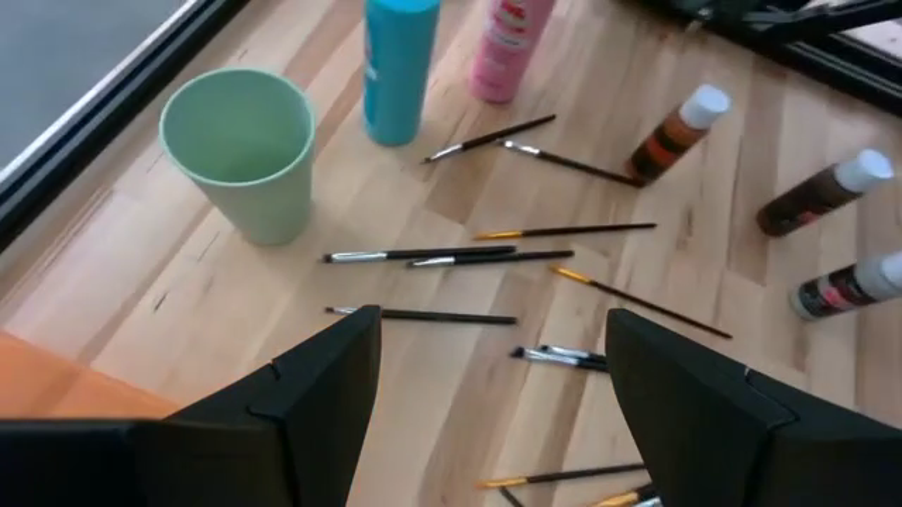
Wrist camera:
Which direction, left or right as seen by the camera, moves the white cap located at 706,104 horizontally farther from the tall pink bottle located at 505,57?
=> right
Dragging the mouse pointer from the tall pink bottle located at 505,57 to the white cap located at 706,104 in this image, which way would it move, left or right?
=> right
